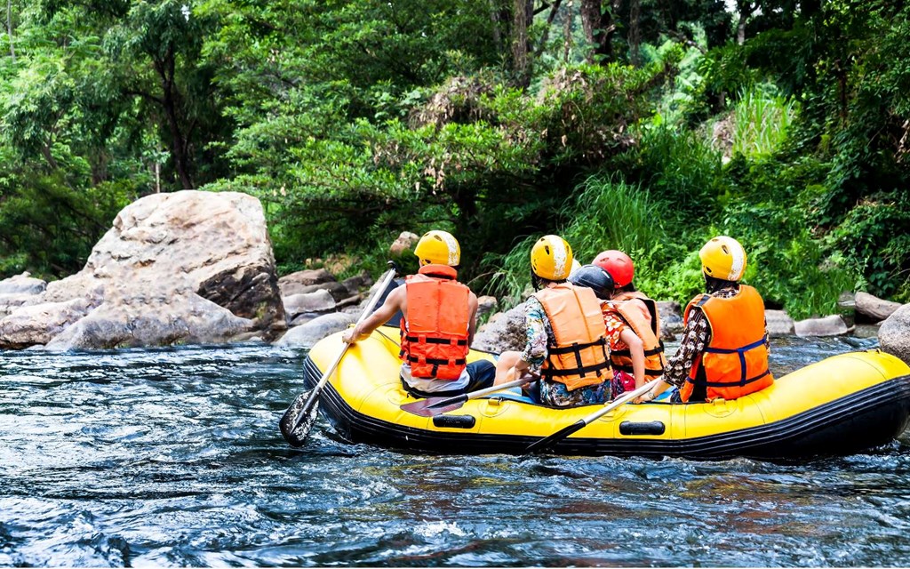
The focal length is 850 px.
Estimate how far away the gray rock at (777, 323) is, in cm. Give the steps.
Edge pixels: (766, 321), (793, 321)
Real size ~ 29.2 cm
Size in the image = 793 - 766 = 27 px
Depth = focal length * real size / size in the image = 850 * 29.2 / 27 = 919.3 cm
